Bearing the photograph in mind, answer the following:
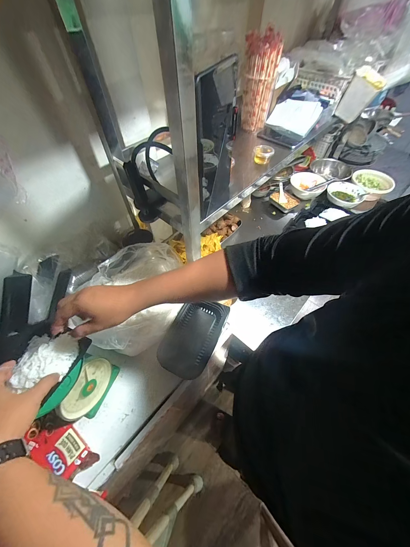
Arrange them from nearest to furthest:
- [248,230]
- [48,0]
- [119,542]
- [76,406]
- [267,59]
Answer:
[119,542] < [48,0] < [76,406] < [267,59] < [248,230]

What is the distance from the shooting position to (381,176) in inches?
46.50

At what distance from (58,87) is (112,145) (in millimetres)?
136

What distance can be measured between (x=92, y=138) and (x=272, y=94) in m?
0.615

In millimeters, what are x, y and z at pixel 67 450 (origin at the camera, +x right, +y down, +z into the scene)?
(-305, 391, 463)

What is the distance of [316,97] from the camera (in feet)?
2.462

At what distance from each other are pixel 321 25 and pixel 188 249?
3.888 feet

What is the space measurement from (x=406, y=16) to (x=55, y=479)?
5.331ft

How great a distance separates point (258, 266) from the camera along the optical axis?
1.103 ft

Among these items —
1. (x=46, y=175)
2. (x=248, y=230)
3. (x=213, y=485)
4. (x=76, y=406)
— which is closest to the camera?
(x=76, y=406)

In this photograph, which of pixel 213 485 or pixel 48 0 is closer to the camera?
pixel 48 0

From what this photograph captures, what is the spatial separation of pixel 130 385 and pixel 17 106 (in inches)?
27.51

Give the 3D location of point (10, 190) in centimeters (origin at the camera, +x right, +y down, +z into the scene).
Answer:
(-35.3, -15.1, 38.1)

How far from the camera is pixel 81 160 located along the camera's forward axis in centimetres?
56.1

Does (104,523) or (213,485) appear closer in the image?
(104,523)

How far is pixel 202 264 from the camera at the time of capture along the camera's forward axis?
36.2cm

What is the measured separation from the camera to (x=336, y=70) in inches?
31.03

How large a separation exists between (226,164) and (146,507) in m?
1.211

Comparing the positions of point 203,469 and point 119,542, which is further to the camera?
point 203,469

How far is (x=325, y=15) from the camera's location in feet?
2.877

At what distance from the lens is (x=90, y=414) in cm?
53.6

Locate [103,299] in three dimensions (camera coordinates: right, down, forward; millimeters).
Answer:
(-168, 44, 347)

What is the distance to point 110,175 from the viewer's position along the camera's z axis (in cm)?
62.8
